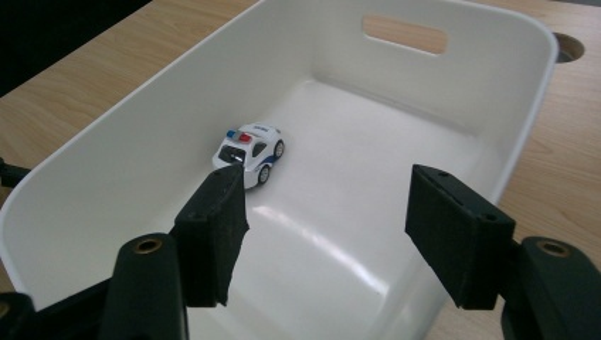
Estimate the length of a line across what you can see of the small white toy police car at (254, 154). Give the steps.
Actual size: about 4.2 cm
Opposite edges: (226, 137), (272, 165)
Size in pixels = sqrt((272 - 226)^2 + (165 - 137)^2) = 54 px
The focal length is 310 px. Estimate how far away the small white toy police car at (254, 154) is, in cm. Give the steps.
Depth = focal length * actual size / size in pixels = 310 * 4.2 / 54 = 24.1 cm
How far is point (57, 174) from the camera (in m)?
0.176
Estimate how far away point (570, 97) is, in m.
0.259
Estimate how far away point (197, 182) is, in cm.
25.8
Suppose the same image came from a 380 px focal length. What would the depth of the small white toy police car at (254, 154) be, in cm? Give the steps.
Depth = focal length * actual size / size in pixels = 380 * 4.2 / 54 = 29.6 cm
